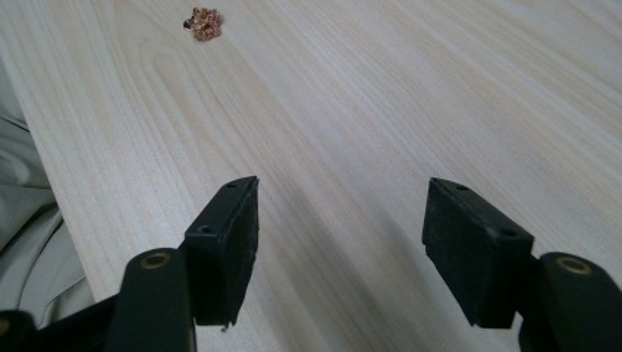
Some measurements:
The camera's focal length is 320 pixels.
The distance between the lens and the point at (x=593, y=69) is 0.142 m.
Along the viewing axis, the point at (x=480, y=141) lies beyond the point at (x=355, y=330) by 0.020 m.
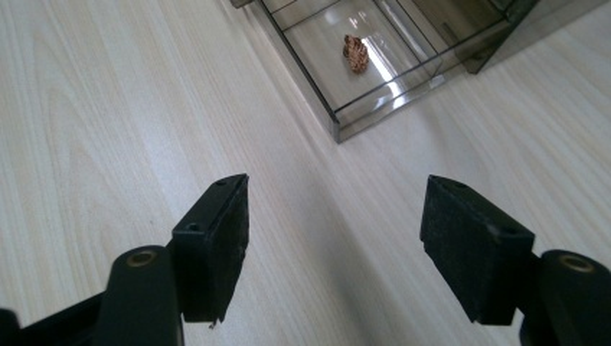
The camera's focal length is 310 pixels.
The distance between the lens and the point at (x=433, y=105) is 0.177 m.
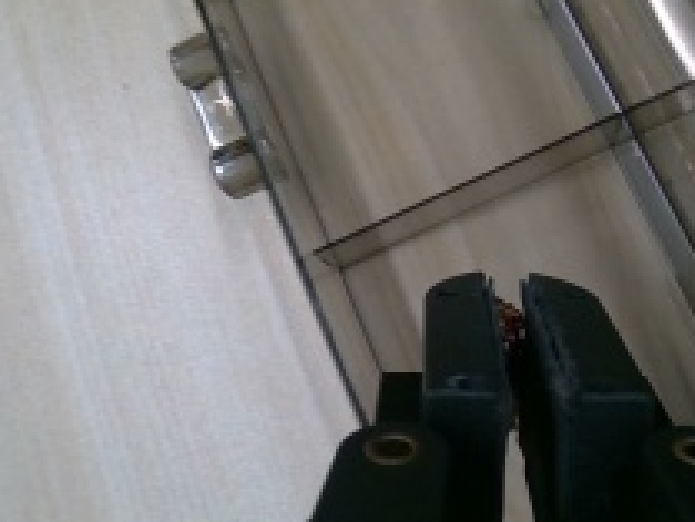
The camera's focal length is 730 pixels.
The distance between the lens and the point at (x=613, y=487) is 0.070 m.
